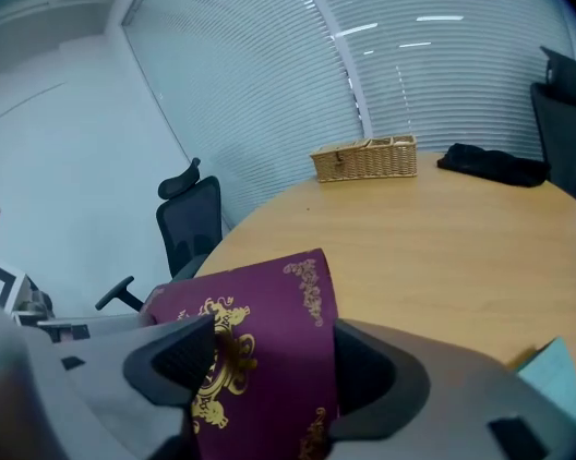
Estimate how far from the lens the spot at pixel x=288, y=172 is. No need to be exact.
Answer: The depth is 81 centimeters.
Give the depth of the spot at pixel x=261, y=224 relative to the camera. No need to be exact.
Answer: Looks like 44 centimeters.
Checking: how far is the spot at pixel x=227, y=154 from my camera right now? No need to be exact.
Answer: Estimated at 86 centimeters.
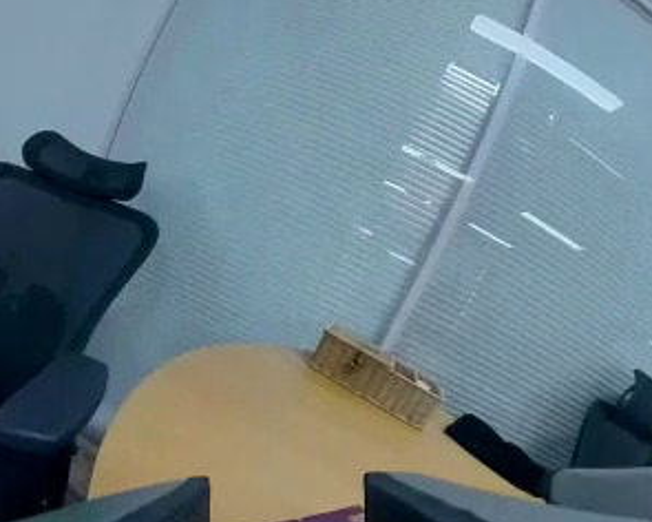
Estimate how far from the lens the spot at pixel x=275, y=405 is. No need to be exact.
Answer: The depth is 49 centimeters.
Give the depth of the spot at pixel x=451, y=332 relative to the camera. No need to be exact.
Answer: Looks like 93 centimeters.
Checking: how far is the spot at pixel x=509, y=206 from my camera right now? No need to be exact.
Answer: Estimated at 91 centimeters.
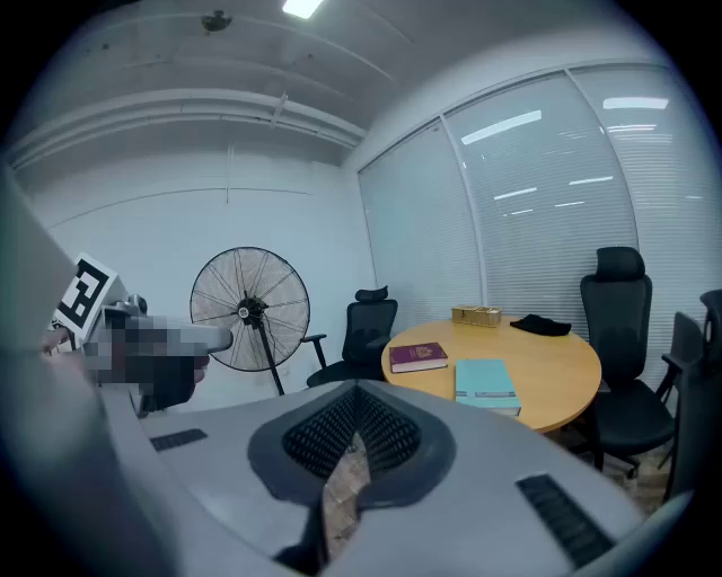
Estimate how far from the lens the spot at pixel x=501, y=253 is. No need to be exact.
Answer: The depth is 92 centimeters.
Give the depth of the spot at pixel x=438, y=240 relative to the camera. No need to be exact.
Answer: Looks like 124 centimeters.
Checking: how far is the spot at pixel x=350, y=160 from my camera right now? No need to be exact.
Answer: Estimated at 172 centimeters.
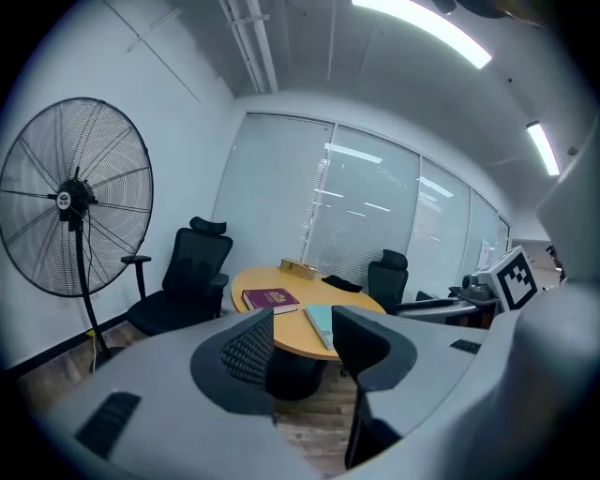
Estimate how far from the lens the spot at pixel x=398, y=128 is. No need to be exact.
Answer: The depth is 122 centimeters.
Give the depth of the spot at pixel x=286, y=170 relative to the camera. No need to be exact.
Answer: Looks like 133 centimeters.
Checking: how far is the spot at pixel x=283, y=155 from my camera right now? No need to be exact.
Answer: Estimated at 132 centimeters.
